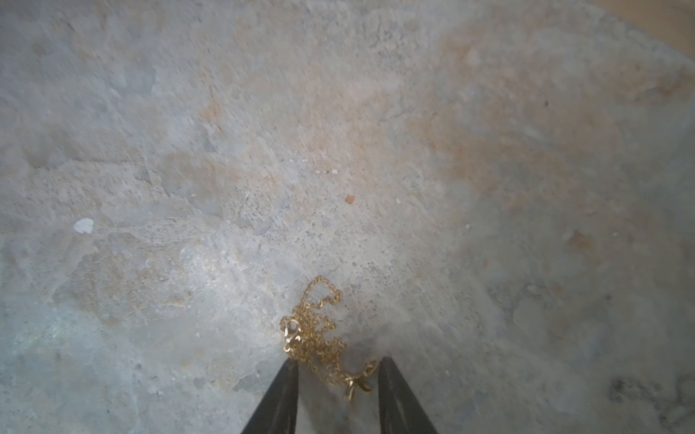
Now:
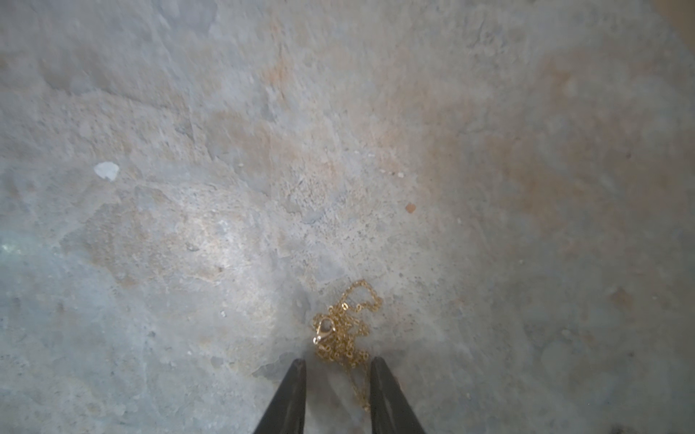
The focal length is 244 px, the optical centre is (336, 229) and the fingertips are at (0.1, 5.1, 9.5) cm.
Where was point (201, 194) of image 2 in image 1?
[163, 229]
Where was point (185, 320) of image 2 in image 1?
[165, 348]
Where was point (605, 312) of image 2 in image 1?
[567, 259]
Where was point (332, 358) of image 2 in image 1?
[304, 358]
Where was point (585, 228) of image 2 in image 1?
[523, 180]
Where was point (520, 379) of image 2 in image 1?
[497, 346]
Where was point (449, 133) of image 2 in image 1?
[370, 124]
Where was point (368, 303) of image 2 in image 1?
[328, 298]
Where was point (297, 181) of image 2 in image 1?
[244, 198]
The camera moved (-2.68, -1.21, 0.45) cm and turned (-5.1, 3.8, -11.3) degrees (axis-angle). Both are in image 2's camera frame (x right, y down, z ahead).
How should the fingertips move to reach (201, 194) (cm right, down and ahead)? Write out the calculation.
Match in image 1: (163, 229)
Lens distortion: small
Without the rotation = (163, 229) rotated by (5.1, -3.8, 11.3) degrees = (141, 169)
Shift in x = 141 − 201 = -60 px
Pixels from centre = 141 − 336 = -195 px
Depth = (focal length × move right − pixels from centre × move ahead) / shift = (244 × (-2.68) − (-195) × 0.45) / (-60) = (-653.92 − (-87.75)) / (-60) = -566.17 / (-60) = 9.4 cm
Right of the camera = (x − centre x) × depth / focal length = (201 − 336) × 9.4 / 244 = -5.2 cm
Down from the camera = (y − centre y) × depth / focal length = (194 − 229) × 9.4 / 244 = -1.3 cm
From the fingertips = (right, down, depth) − fingertips = (-5.2, -1.3, 9.4) − (0.1, 5.1, 9.5) = (-5.3, -6.4, -0.1) cm
Would the fingertips close on that exact spot? no
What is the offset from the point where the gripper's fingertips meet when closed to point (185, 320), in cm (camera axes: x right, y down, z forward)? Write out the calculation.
Match in image 1: (165, 348)
Lens distortion: small
Without the rotation = (165, 348) rotated by (5.1, -3.8, 11.3) degrees = (127, 290)
Shift in x = 127 − 185 = -58 px
Pixels from centre = 127 − 336 = -209 px
Depth = (focal length × move right − pixels from centre × move ahead) / shift = (244 × (-2.68) − (-209) × 0.45) / (-58) = (-653.92 − (-94.05)) / (-58) = -559.87 / (-58) = 9.7 cm
Right of the camera ≈ -6.0 cm
Down from the camera ≈ 3.4 cm
From the fingertips = (right, down, depth) − fingertips = (-6.0, 3.4, 9.7) − (0.1, 5.1, 9.5) = (-6.1, -1.7, 0.2) cm
Would the fingertips close on that exact spot? no
